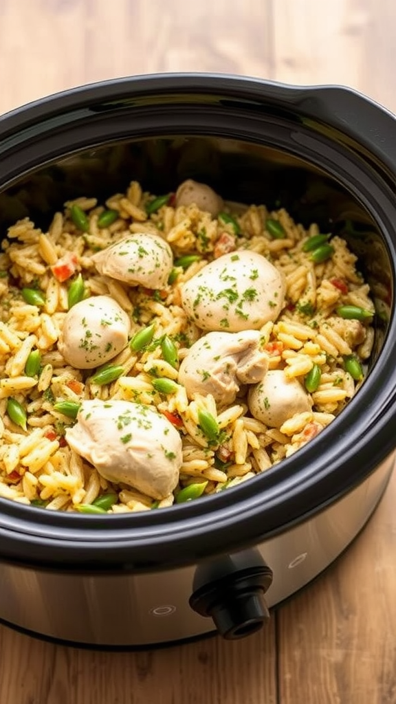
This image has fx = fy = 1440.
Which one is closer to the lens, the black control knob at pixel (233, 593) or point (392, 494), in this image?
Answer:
The black control knob at pixel (233, 593) sits closer.
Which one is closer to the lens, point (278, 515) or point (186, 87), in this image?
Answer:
Point (278, 515) sits closer.
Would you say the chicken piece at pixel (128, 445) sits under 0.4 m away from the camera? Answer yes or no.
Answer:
no
